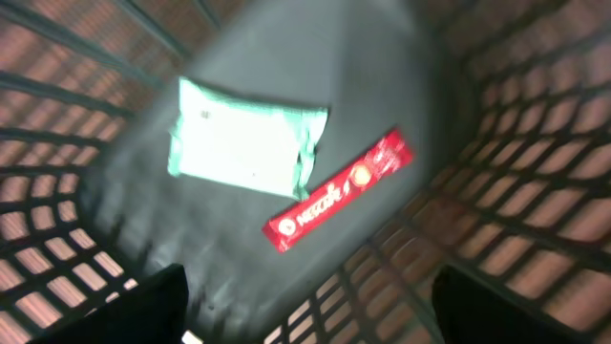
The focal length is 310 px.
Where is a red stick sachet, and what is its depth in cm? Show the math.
Location: (389, 156)
Edges: (271, 241), (404, 143)
Size in the image = √((404 − 271)² + (241 − 143)²) = 165 px
Actual size ≈ 15.5 cm
Depth = focal length × actual size / size in the image = 310 × 15.5 / 165 = 29.1 cm
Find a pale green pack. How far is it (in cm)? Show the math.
Location: (244, 141)
Edges: (175, 125), (314, 156)
Size in the image = √((314 − 175)² + (156 − 125)²) = 142 px
Actual size ≈ 12.7 cm
Depth = focal length × actual size / size in the image = 310 × 12.7 / 142 = 27.7 cm
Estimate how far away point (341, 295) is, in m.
0.25
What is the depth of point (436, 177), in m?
0.28
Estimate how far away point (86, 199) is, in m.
0.29
